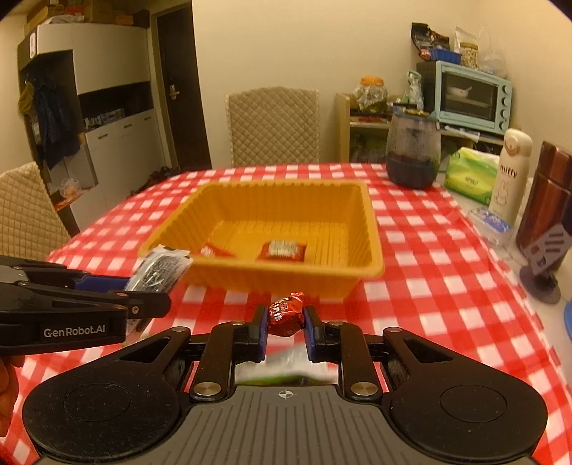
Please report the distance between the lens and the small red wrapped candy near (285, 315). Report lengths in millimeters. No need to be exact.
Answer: Approx. 130 millimeters
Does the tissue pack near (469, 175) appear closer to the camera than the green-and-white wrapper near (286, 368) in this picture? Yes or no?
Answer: No
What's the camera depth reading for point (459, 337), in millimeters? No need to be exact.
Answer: Approx. 227 millimeters
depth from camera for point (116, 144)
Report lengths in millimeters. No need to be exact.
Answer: Approx. 2034 millimeters
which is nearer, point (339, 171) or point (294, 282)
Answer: Point (294, 282)
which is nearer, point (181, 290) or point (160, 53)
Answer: Point (181, 290)
